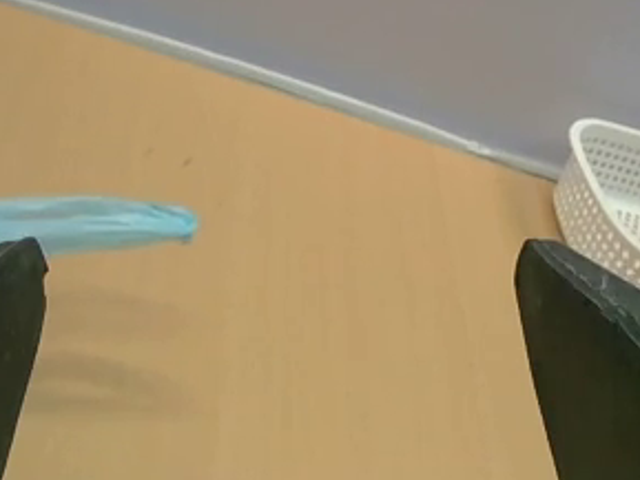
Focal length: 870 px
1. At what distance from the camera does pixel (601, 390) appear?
About 11.4 cm.
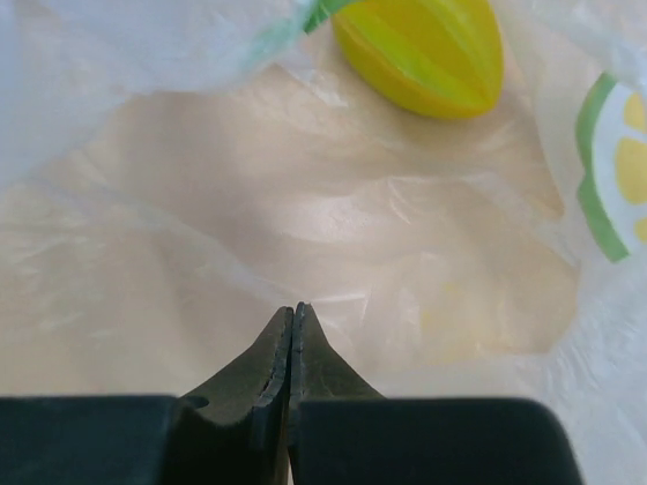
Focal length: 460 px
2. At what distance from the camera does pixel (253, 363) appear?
About 9.4 cm.
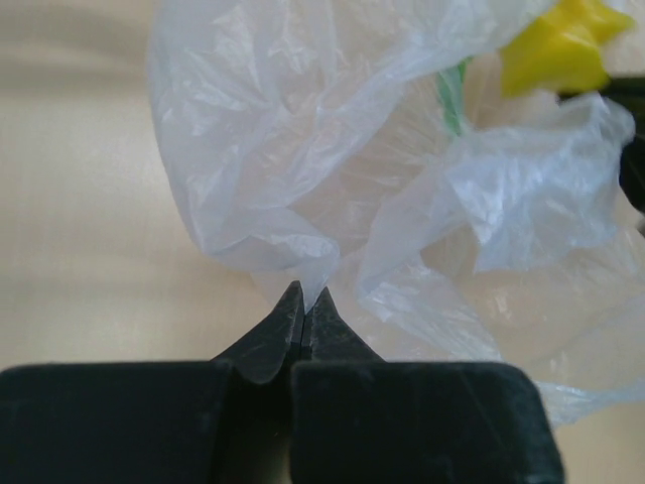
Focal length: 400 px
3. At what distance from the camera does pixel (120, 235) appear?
About 22.1 cm.
